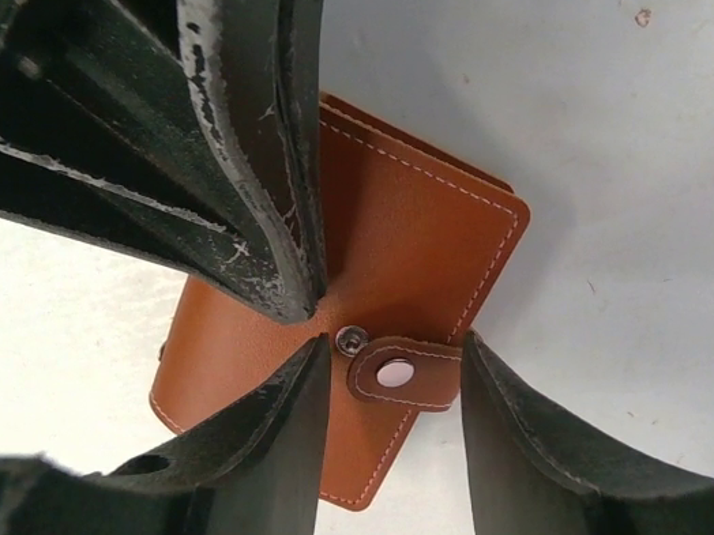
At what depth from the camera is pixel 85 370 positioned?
0.199 meters

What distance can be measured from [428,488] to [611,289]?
0.093 metres

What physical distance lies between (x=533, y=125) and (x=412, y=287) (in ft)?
0.183

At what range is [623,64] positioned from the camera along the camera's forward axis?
148 millimetres

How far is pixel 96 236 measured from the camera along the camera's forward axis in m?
0.121

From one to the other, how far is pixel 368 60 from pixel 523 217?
0.058 meters

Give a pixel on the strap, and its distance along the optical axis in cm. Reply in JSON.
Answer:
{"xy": [404, 373], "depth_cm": 15.0}

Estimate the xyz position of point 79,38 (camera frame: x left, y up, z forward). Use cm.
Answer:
(3.9, 3.2, 8.6)

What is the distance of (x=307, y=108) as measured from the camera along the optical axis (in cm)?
10.6

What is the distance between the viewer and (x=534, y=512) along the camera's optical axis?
0.215 ft

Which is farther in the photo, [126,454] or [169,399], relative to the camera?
[126,454]

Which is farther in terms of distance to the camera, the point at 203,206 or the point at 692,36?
the point at 692,36

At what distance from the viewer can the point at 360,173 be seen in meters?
0.138

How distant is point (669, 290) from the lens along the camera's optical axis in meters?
0.169

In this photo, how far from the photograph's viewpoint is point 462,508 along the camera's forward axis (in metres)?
0.205

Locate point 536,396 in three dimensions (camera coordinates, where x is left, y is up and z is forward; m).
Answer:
(-0.032, -0.023, 0.101)

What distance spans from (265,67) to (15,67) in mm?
39

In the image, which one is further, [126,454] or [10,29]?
[126,454]
